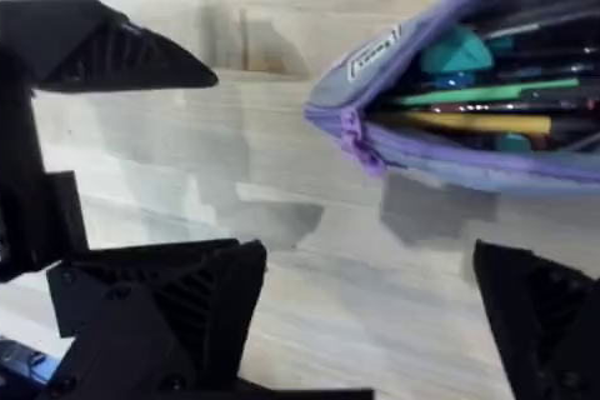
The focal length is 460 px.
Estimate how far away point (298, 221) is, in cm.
38.2
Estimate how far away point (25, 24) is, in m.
0.222
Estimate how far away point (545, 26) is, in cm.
24.9
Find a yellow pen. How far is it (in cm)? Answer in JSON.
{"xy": [480, 123], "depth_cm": 27.2}
